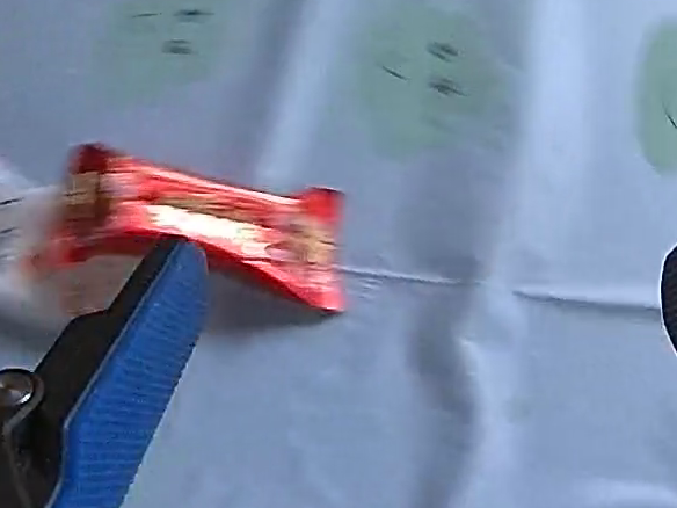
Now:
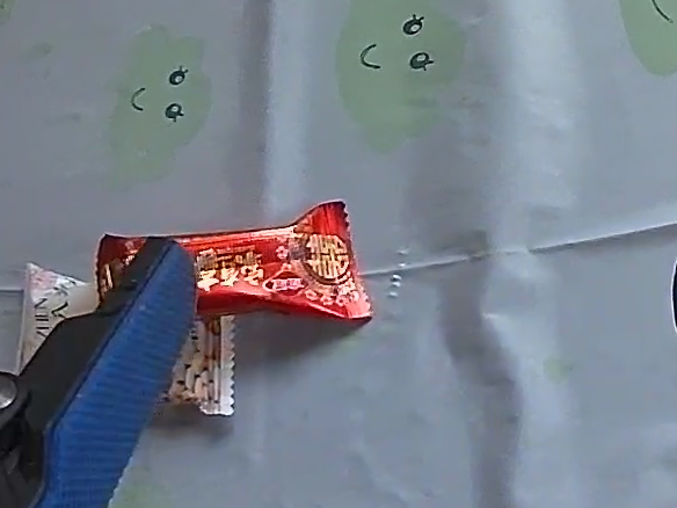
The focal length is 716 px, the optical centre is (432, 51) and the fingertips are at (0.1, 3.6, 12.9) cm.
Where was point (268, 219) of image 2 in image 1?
[257, 184]
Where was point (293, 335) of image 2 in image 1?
[253, 308]
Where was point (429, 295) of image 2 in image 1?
[403, 306]
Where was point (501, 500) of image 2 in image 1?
out of view
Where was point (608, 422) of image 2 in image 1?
[554, 470]
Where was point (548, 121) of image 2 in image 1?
[553, 179]
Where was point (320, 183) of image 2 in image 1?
[318, 167]
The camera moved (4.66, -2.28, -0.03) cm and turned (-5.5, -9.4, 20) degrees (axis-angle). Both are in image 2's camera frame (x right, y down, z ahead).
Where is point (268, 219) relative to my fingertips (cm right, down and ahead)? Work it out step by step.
Match in image 1: (257, 184)
Lens distortion: small
With the camera's turn undone = (257, 184) rotated by (5.5, 9.4, -20) degrees = (419, 143)
Disparity in x = 419 − 268 = 151 px
Pixels from centre = 419 − 432 = -13 px
Depth = (focal length × move right − pixels from centre × move ahead) ÷ disparity = (716 × 4.66 − (-13) × (-0.03)) ÷ 151 = (3336.56 − 0.39) ÷ 151 = 3336.17 ÷ 151 = 22.1 cm
Right of the camera ≈ -5.2 cm
Down from the camera ≈ 5.4 cm
From the fingertips = (right, down, depth) − fingertips = (-5.2, 5.4, 22.1) − (0.1, 3.6, 12.9) = (-5.3, 1.8, 9.2) cm
Would the fingertips close on that exact spot? no
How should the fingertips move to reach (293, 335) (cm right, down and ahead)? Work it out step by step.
Match in image 1: (253, 308)
Lens distortion: significant, but it mostly cancels in the depth
With the camera's turn undone = (253, 308) rotated by (5.5, 9.4, -20) degrees = (457, 254)
Disparity in x = 457 − 293 = 164 px
Pixels from centre = 457 − 432 = 25 px
Depth = (focal length × move right − pixels from centre × move ahead) ÷ disparity = (716 × 4.66 − 25 × (-0.03)) ÷ 164 = (3336.56 − (-0.75)) ÷ 164 = 3337.31 ÷ 164 = 20.3 cm
Right of the camera ≈ -4.2 cm
Down from the camera ≈ 8.7 cm
From the fingertips = (right, down, depth) − fingertips = (-4.2, 8.7, 20.3) − (0.1, 3.6, 12.9) = (-4.3, 5.1, 7.4) cm
Would the fingertips close on that exact spot? no
